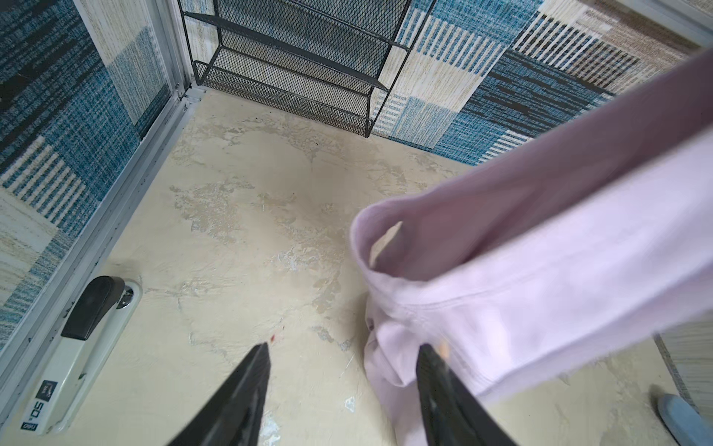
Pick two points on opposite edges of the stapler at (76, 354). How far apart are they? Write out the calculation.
Real size ≈ 5.4 cm
Opposite edges: (58, 344), (101, 368)
Size in the image = √((101 − 58)² + (368 − 344)²) = 49 px
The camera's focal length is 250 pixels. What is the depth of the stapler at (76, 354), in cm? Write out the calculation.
Distance = focal length × real size / size in the image = 250 × 5.4 / 49 = 27.6 cm
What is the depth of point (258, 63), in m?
0.512
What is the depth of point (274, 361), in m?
0.352
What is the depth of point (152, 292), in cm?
35.0
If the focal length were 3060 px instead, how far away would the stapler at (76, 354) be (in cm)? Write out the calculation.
Distance = focal length × real size / size in the image = 3060 × 5.4 / 49 = 337.2 cm
